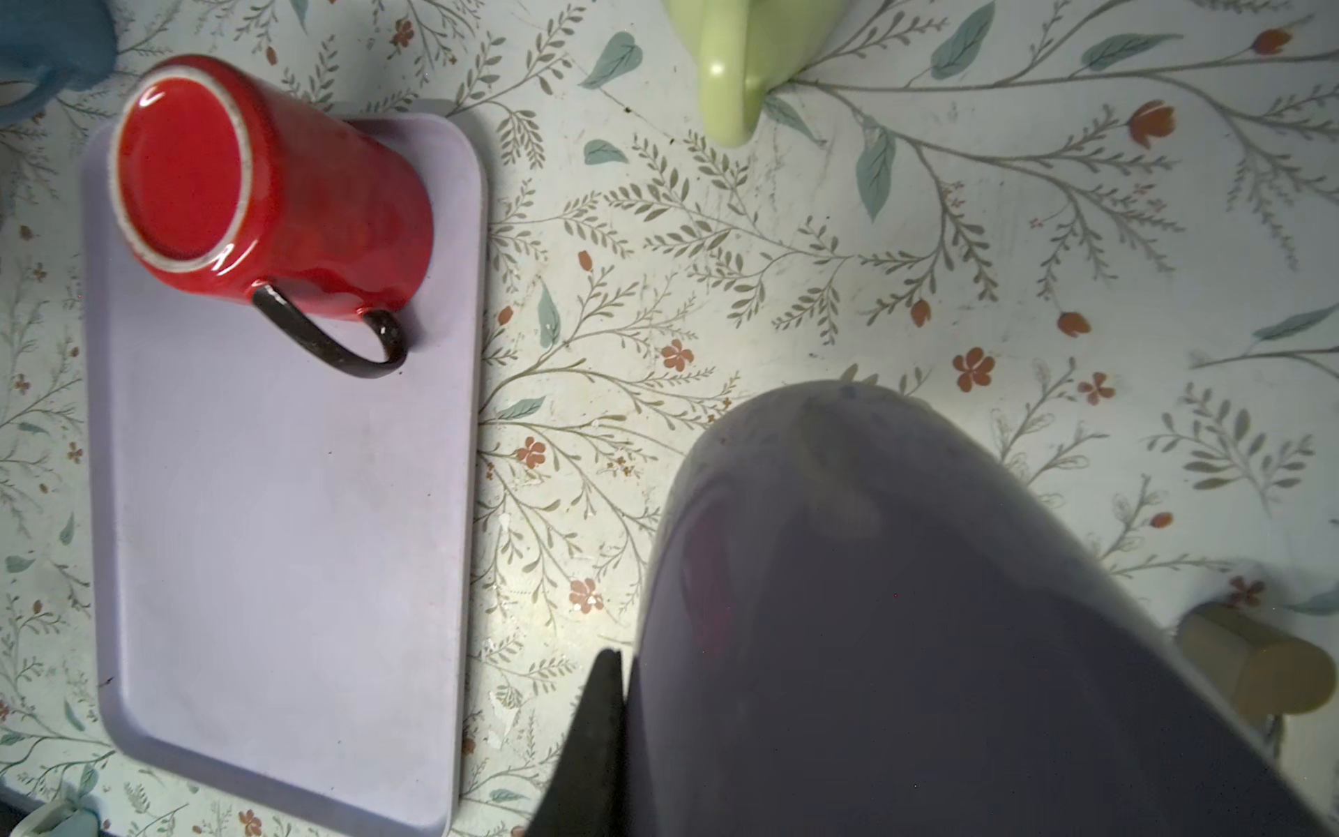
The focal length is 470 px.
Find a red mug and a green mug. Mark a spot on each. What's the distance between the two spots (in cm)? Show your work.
Red mug: at (258, 199), depth ≈ 16.8 cm
Green mug: at (736, 36), depth ≈ 12.6 cm
Offset in the image plane ≈ 16.4 cm
Depth offset = 16.8 − 12.6 = 4.2 cm
Distance = √(offset in the image plane² + depth offset²) = √(16.4² + 4.2²) = 16.9 cm
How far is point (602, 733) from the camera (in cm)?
7.1
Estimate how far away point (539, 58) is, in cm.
23.0
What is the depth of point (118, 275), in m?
0.30
